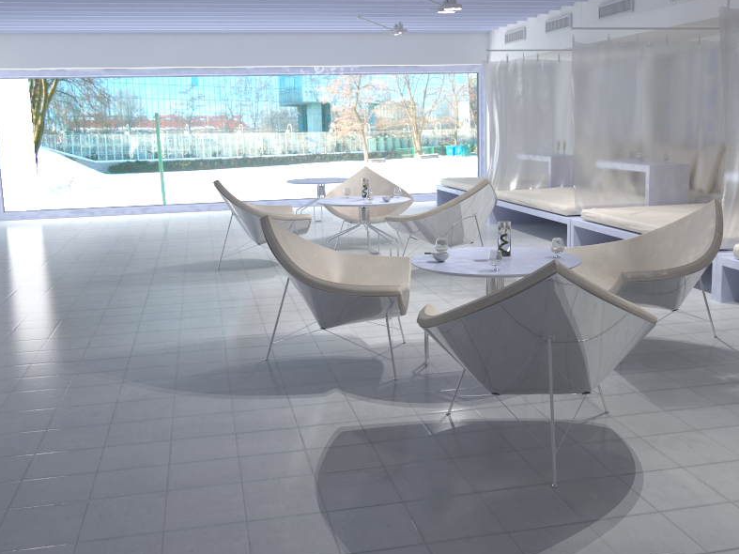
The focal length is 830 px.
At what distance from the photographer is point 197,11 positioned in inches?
365

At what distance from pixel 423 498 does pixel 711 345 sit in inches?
93.0

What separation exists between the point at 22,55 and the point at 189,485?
966 cm

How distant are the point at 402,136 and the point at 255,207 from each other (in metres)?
6.80

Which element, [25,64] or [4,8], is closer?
[4,8]

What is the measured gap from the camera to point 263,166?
13562 millimetres

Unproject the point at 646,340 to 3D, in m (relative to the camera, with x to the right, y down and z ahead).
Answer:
(1.51, 0.35, 4.52)

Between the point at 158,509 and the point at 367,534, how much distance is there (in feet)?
2.32

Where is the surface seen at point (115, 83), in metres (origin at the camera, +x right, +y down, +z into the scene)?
(-3.93, -3.00, 12.88)

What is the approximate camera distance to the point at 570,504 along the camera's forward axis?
2646 mm

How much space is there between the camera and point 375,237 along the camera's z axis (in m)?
8.83

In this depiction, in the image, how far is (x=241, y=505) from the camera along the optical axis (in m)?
2.72

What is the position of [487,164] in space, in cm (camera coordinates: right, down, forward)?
(179, -170, 1255)

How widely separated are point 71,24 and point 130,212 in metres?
2.63

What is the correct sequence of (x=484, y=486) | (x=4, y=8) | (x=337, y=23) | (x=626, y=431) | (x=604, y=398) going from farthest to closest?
1. (x=337, y=23)
2. (x=4, y=8)
3. (x=604, y=398)
4. (x=626, y=431)
5. (x=484, y=486)

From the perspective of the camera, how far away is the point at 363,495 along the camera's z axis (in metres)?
2.76

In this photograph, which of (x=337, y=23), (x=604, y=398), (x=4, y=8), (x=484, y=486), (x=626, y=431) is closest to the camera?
(x=484, y=486)

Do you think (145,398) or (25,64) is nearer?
(145,398)

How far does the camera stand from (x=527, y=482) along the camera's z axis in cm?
282

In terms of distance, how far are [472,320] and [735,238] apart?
320cm

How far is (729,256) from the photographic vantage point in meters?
5.31

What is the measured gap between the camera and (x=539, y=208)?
8.19m

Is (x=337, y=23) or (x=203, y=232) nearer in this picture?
(x=203, y=232)
